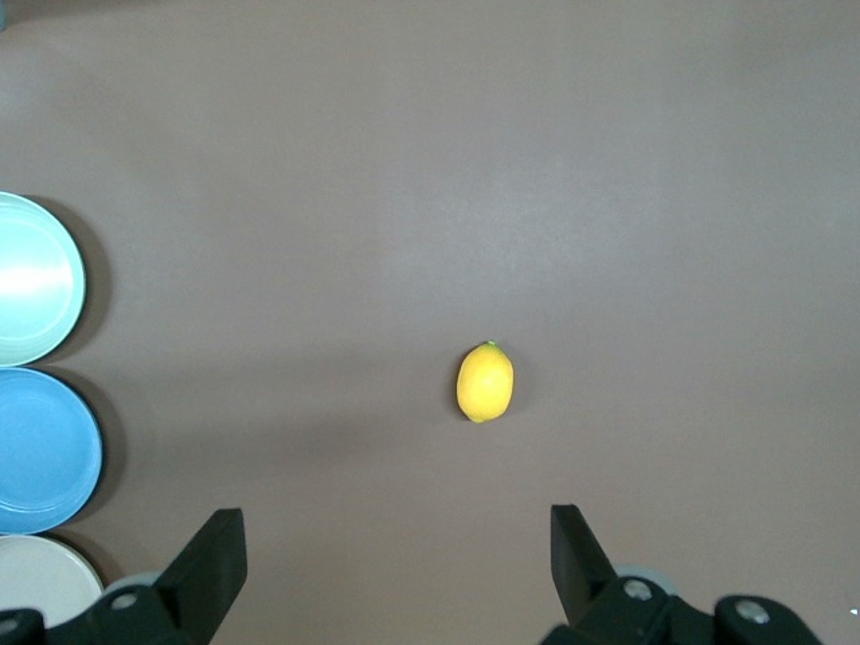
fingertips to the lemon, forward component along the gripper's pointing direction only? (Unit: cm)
approximately 41.2 centimeters

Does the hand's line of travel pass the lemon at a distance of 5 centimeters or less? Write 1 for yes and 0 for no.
0

